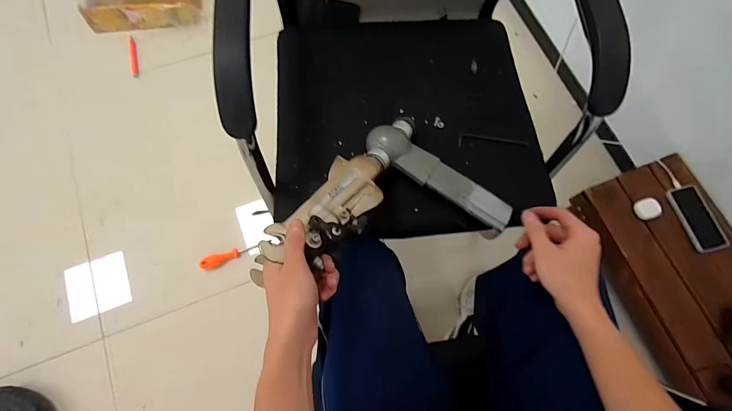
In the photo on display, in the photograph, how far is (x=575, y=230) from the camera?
1.344 ft

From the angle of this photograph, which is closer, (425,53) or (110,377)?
(425,53)

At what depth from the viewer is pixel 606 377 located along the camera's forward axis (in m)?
0.36

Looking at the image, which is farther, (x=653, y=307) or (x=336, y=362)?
(x=653, y=307)

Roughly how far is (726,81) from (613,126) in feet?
1.10

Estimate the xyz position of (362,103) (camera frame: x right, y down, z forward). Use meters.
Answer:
(-0.006, -0.189, 0.649)

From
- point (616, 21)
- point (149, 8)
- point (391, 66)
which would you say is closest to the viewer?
point (616, 21)

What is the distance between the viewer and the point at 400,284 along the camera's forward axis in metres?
0.51

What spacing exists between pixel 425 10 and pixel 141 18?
0.99m

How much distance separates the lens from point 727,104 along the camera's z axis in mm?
786

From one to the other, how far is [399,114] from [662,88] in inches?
30.89

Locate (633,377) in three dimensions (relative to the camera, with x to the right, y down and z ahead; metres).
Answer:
(0.258, 0.167, 0.339)

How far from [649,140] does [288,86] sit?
1032mm

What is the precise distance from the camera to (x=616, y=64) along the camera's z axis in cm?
45.6

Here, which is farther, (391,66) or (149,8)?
(149,8)

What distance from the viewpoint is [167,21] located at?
120.0 cm

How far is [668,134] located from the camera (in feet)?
3.15

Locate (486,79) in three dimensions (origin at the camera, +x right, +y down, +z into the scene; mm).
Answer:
(226, -237, 660)

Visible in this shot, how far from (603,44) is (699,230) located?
0.71m

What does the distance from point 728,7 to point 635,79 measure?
0.29m

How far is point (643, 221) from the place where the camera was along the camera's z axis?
87.8cm

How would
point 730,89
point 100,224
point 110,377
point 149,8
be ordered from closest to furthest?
1. point 730,89
2. point 110,377
3. point 100,224
4. point 149,8

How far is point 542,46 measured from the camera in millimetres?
1189
